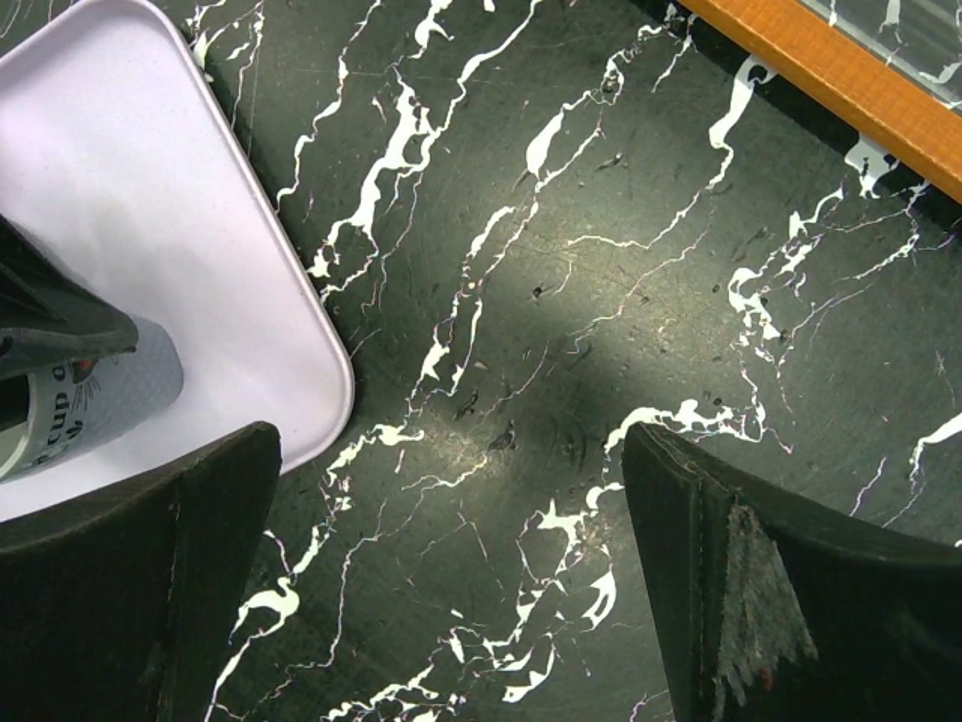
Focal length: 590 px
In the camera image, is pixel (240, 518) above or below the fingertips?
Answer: below
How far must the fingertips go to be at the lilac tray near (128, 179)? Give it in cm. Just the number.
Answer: 22.0
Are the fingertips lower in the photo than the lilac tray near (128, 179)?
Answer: yes
